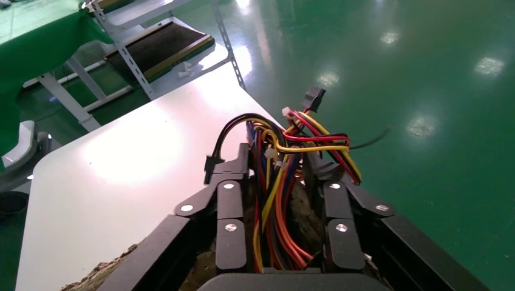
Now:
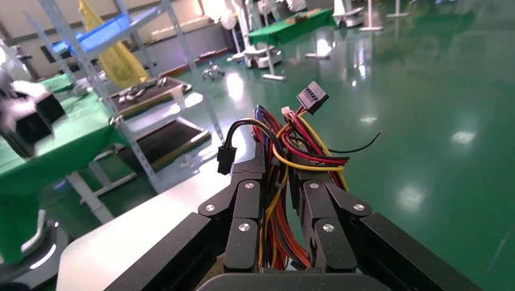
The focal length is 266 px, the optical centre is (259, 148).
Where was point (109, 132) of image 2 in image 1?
[82, 22]
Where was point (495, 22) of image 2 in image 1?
out of view
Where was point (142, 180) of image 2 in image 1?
[140, 94]
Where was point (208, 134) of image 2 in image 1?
[211, 38]
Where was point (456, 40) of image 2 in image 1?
out of view
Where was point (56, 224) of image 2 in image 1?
[49, 136]
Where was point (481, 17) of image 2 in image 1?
out of view
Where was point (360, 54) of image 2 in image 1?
out of view
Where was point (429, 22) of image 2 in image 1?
out of view
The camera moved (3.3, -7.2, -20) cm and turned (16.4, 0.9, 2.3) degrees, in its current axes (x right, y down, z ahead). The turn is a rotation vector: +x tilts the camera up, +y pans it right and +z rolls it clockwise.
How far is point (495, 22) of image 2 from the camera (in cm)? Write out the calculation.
Same point in image 1: out of view, so can't triangulate
Depth by eye: about 370.9 cm
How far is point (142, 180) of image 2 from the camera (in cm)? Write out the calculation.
Same point in image 1: (140, 94)
Lens distortion: small
Corrected for the turn = (140, 94) rotated by (-16.4, -0.9, -2.3) degrees = (136, 176)
Parallax in x = 136 - 142 = -6 px, too small to triangulate
Depth by eye: about 243.0 cm
